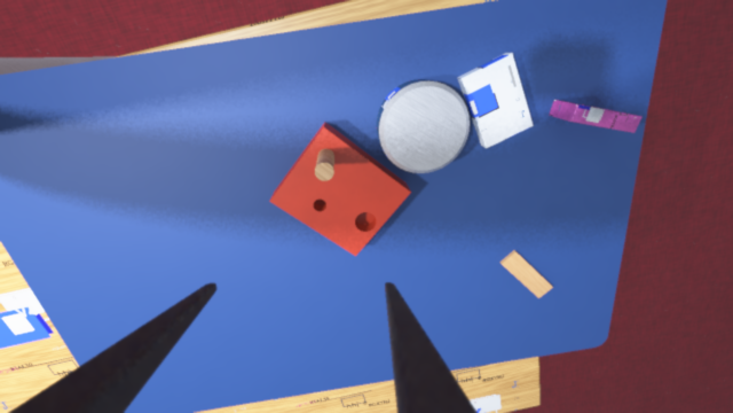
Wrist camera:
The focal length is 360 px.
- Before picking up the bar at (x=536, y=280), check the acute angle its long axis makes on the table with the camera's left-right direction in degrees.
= 43
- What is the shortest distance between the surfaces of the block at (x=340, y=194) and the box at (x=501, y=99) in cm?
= 9
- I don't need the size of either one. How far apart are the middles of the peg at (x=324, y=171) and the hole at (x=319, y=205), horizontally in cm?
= 5
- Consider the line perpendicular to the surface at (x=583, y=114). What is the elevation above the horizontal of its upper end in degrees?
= 90
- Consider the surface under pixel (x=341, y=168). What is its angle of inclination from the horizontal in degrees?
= 0
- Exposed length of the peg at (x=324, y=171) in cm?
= 5
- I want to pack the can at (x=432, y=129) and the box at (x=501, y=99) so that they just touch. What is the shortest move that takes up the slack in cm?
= 1
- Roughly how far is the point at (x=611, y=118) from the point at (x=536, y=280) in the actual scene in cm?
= 21
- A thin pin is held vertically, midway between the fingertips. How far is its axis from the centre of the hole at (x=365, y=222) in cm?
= 9
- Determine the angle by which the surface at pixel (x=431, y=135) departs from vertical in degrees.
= 90
